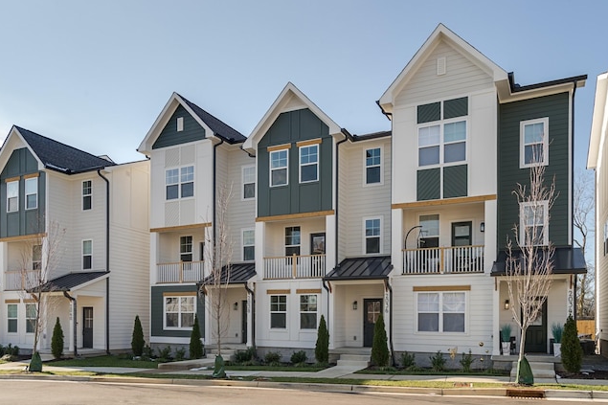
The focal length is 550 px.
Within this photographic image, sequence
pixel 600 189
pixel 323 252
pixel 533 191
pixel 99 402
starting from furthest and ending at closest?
pixel 600 189 → pixel 323 252 → pixel 533 191 → pixel 99 402

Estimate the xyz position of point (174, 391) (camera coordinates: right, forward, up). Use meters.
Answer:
(-3.72, 15.97, -5.43)

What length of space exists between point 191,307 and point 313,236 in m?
6.65

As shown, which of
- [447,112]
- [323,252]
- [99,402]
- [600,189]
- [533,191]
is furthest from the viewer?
[600,189]

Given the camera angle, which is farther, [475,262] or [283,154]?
[283,154]

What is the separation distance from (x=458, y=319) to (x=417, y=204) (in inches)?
172

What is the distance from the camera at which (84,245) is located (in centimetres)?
2934

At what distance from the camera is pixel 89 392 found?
15960 mm

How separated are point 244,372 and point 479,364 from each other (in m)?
8.01

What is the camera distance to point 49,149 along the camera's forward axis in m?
30.6

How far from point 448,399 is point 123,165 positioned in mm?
21423

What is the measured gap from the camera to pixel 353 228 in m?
23.6

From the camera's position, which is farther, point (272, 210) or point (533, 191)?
point (272, 210)

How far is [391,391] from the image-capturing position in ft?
48.8

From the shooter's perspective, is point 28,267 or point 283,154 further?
point 28,267

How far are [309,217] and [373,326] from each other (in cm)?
517

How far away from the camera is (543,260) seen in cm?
1673

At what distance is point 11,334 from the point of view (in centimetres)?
2940

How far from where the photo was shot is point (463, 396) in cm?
1407

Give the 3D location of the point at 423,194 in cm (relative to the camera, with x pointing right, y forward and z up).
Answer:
(444, 2058, 28)

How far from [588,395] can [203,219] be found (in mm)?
17145

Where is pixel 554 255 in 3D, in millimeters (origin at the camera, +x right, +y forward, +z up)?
(8449, 18681, -1774)

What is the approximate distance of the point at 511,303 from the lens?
52.3 ft
